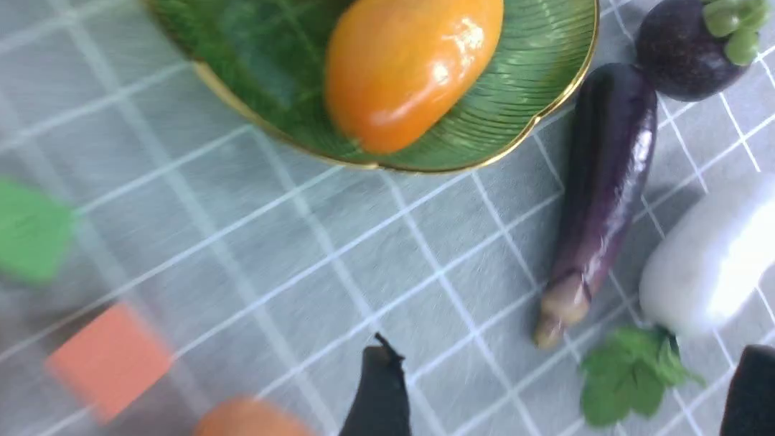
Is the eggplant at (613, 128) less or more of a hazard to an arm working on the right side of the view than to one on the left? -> more
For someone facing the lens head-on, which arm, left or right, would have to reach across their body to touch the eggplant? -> right
